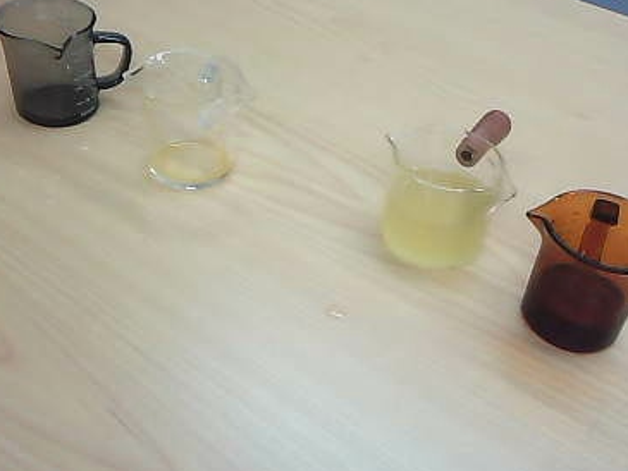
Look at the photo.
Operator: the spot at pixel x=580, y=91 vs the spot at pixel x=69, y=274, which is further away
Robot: the spot at pixel x=580, y=91
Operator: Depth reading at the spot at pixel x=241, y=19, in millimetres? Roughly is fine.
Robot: ~623mm
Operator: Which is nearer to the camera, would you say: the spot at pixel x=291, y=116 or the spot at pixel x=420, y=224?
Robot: the spot at pixel x=420, y=224
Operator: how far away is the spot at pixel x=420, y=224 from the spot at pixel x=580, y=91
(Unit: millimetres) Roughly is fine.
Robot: ~247mm
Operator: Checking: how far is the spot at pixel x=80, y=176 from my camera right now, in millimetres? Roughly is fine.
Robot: ~460mm
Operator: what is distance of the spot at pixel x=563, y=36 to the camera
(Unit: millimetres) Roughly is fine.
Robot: ~645mm
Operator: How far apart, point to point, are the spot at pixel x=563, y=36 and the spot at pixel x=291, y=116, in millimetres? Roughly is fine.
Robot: ~268mm
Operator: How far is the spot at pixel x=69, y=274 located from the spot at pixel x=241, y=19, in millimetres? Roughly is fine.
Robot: ~301mm
